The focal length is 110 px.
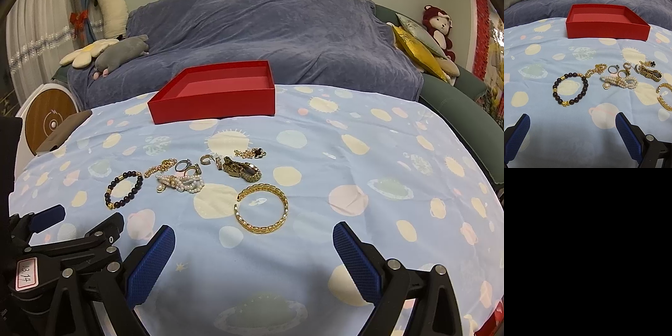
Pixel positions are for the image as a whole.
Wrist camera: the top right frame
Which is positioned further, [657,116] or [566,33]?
[566,33]

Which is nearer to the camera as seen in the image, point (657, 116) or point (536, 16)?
point (657, 116)

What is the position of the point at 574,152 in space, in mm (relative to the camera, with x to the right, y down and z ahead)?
(-15, 88, 126)

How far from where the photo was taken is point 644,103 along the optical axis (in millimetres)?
174

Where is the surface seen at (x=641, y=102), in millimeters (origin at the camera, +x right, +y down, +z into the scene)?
(92, 30, 175)

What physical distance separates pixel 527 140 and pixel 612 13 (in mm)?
538

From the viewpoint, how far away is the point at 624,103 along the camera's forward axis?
0.17 m

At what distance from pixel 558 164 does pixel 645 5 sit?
1.12 m

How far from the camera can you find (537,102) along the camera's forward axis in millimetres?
170

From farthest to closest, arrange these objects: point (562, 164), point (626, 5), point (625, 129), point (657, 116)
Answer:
point (626, 5) → point (657, 116) → point (562, 164) → point (625, 129)

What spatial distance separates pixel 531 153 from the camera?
11.9cm

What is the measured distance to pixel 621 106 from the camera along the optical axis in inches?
6.75

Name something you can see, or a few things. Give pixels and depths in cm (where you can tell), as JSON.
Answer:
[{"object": "blue cloth", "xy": [517, 63], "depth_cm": 22.8}, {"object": "dark beaded bracelet", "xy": [570, 89]}]

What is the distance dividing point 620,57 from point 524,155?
0.26 metres

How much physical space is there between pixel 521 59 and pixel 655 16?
39.64 inches

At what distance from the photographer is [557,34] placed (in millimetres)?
310

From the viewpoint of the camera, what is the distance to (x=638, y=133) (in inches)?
3.10

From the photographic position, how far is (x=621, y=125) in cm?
10.3
